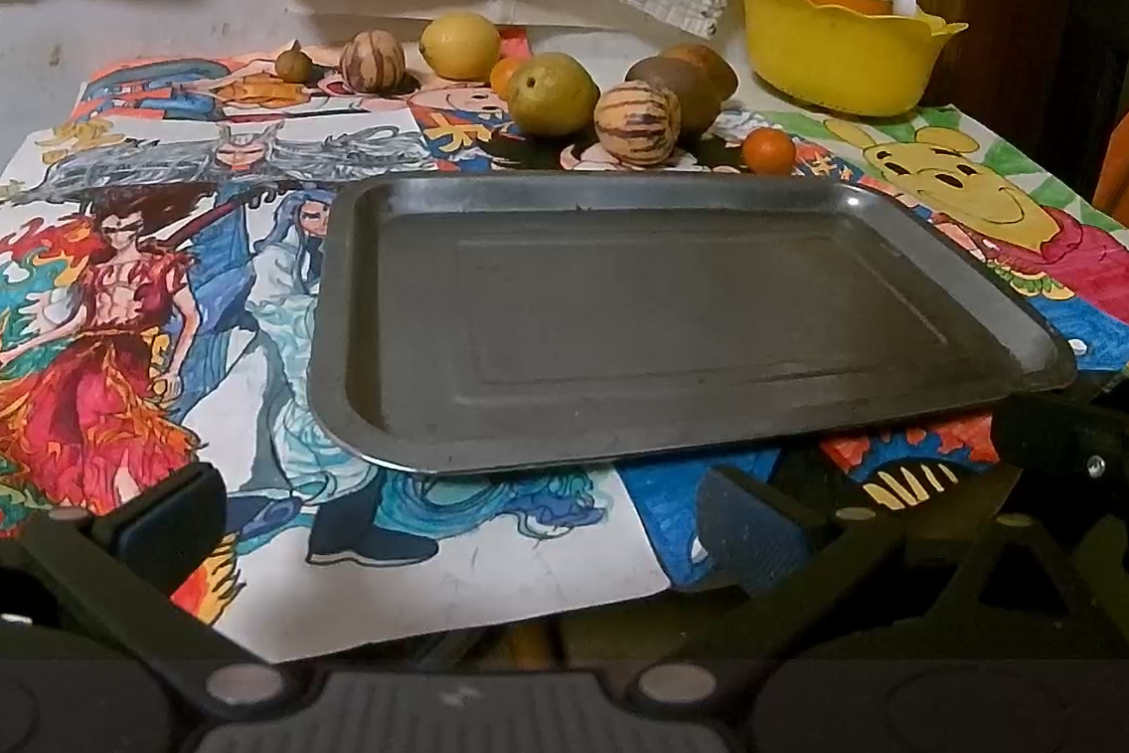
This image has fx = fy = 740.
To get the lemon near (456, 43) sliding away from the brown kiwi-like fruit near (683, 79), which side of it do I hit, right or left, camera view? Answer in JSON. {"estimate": "right"}
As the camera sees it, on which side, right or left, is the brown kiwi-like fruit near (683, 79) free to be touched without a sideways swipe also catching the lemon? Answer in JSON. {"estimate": "right"}
